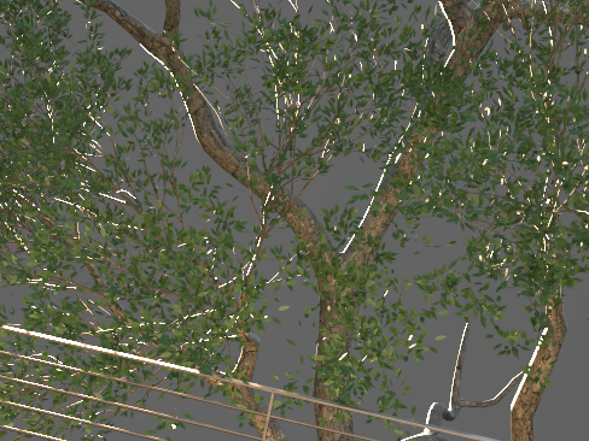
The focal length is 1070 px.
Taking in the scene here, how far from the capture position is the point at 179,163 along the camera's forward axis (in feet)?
25.7

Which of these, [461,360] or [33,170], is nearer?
[33,170]

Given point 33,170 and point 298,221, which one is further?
point 298,221

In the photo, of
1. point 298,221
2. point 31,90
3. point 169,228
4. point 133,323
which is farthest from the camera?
point 298,221

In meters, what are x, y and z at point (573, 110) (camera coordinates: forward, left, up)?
(5.75, -1.51, 0.60)

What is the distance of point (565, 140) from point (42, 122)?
149 inches

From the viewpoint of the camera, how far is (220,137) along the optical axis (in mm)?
11437

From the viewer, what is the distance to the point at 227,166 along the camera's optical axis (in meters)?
11.5

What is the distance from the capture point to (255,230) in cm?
819

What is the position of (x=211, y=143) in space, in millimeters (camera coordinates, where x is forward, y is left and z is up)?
(11436, 890, 827)

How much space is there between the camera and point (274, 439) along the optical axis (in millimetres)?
9926

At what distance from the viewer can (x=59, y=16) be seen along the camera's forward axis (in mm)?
9636

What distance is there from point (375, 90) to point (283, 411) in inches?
84.4

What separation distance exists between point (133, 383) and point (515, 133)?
184 inches

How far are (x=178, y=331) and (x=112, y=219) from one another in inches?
69.9

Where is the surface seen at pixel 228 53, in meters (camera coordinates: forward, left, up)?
(6.59, 0.41, 1.04)

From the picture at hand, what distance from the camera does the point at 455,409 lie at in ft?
47.6

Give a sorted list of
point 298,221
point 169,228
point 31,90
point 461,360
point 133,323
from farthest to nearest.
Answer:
point 461,360 → point 298,221 → point 31,90 → point 169,228 → point 133,323

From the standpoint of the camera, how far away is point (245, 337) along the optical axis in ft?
29.4

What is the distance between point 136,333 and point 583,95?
3005 mm

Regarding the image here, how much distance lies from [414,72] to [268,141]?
1095 mm

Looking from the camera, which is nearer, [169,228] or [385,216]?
[169,228]

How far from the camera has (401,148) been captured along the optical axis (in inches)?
231
